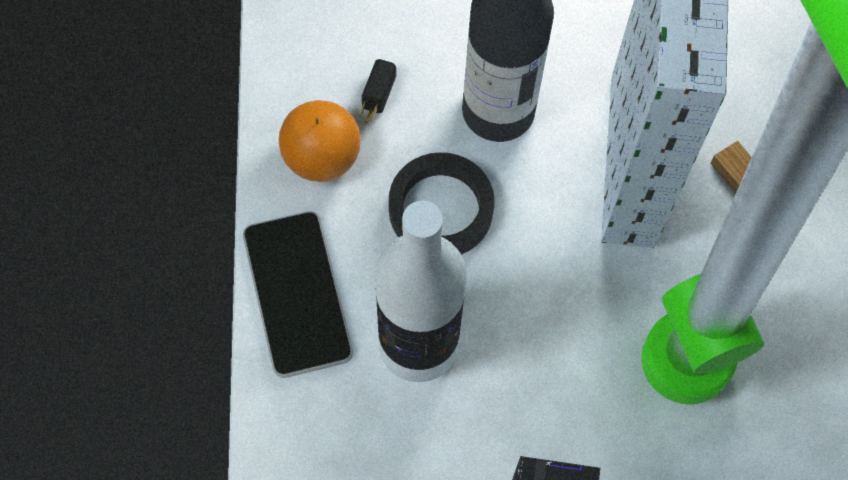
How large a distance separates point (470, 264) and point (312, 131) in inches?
7.94

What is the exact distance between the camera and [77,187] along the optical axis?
2.274 m

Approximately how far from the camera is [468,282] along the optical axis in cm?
128.0

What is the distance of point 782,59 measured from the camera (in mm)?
1381

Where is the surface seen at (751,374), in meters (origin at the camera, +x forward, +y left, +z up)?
(1.248, -0.312, -0.128)

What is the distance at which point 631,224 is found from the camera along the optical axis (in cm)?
124.8

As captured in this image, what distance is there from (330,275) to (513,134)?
0.238 metres

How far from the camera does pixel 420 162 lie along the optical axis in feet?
4.272

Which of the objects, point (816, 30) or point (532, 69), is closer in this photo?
point (816, 30)

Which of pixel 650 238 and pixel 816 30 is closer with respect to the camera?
pixel 816 30

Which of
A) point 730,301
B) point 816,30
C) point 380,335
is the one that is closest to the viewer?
point 816,30

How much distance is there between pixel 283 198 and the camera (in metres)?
1.311

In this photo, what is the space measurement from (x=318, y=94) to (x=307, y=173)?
120mm

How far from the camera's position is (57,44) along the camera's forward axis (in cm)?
238.3

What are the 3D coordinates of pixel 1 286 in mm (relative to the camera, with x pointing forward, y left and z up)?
(2202, 711, -78)

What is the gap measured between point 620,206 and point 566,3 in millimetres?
294

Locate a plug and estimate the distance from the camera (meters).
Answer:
(378, 88), 1.327 meters

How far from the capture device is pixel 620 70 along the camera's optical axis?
1287 mm
